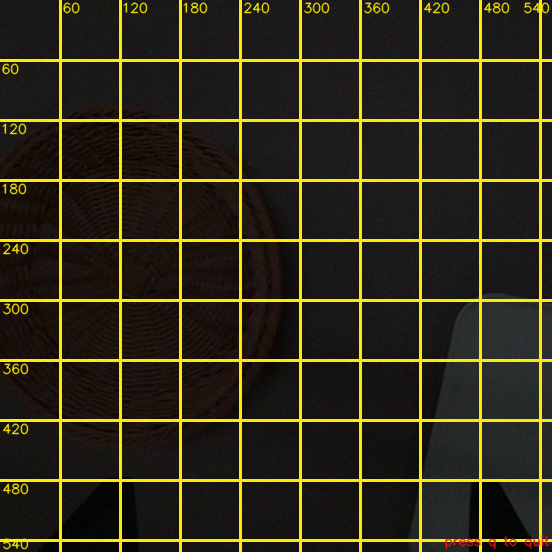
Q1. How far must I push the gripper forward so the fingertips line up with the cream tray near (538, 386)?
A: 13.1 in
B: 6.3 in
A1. A

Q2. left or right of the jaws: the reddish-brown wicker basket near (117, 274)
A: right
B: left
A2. B

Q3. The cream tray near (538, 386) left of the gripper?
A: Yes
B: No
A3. B

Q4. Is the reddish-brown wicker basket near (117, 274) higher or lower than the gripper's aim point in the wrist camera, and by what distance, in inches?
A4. 0.7 in up

